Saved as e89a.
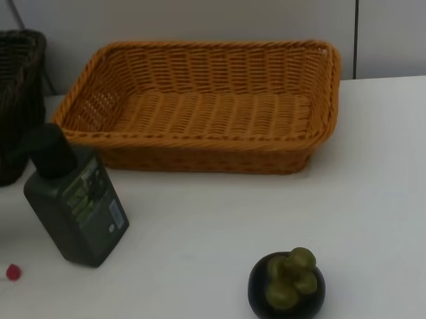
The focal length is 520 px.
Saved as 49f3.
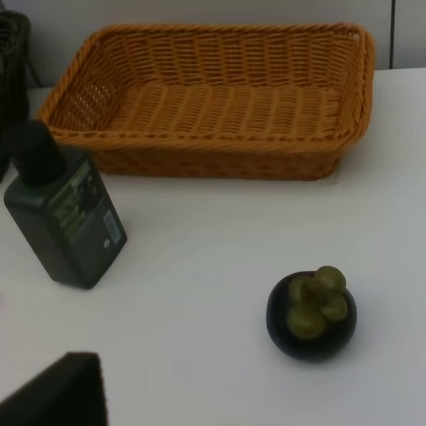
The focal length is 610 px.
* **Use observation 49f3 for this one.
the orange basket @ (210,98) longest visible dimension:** 32.0 centimeters
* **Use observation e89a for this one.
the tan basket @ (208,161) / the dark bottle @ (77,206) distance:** 15.7 centimeters
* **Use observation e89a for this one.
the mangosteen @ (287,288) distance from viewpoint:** 40.4 centimeters
